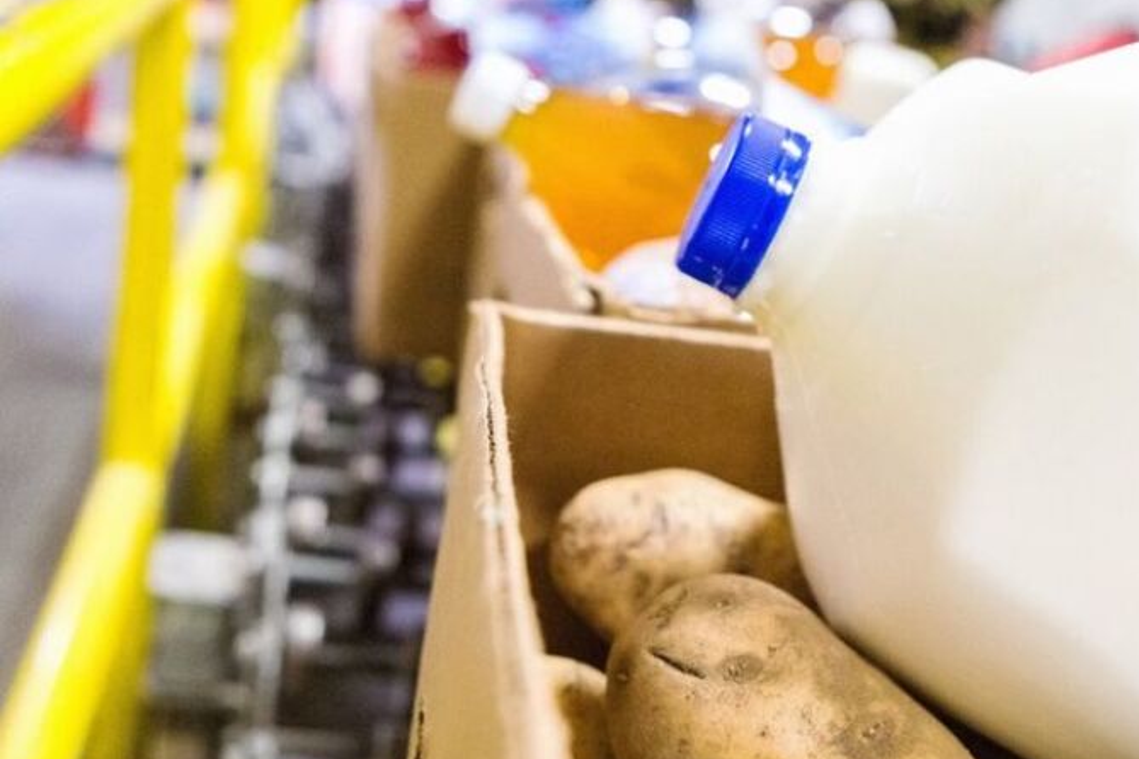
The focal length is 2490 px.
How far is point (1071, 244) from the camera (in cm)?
51.3
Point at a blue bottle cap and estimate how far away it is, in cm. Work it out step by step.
Position in the image: (743, 203)
Opposite edges: (704, 283), (778, 125)
Size in the image = sqrt((778 - 704)^2 + (283 - 125)^2) = 174 px
Physical size ≈ 3.8 cm
Depth = focal length * physical size / size in the image = 2490 * 3.8 / 174 = 54.4 cm
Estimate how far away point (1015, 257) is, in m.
0.52
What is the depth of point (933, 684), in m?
0.54
